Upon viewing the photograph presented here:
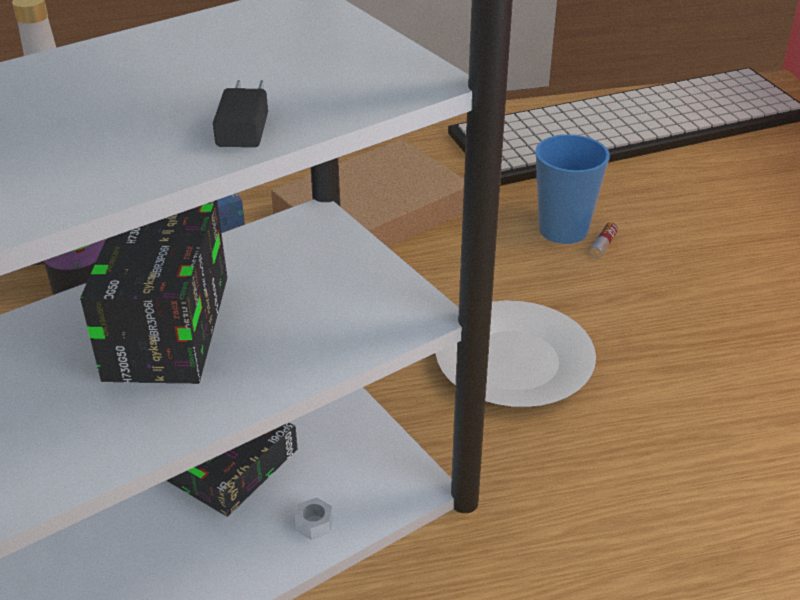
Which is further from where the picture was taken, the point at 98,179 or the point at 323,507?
the point at 323,507

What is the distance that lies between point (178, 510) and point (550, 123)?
689mm

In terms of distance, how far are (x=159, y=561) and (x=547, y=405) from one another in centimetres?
34.8

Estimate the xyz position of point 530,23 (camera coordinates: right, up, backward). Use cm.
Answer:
(39.6, 84.0, -314.0)

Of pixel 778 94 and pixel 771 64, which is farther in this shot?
pixel 771 64

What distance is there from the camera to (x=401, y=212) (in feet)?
3.491

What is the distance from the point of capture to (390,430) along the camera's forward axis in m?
0.852

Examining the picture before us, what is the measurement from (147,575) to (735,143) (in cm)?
85.9

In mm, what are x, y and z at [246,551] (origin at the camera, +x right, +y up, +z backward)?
(-112, -184, -757)

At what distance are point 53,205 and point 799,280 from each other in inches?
30.67

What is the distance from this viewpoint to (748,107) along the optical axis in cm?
127.4

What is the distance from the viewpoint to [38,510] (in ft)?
1.859

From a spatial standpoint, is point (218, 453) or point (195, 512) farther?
point (195, 512)

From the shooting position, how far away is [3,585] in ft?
2.409

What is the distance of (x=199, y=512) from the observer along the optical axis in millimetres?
785

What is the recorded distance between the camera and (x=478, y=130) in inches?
23.27

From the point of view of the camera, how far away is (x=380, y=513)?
78.4 centimetres
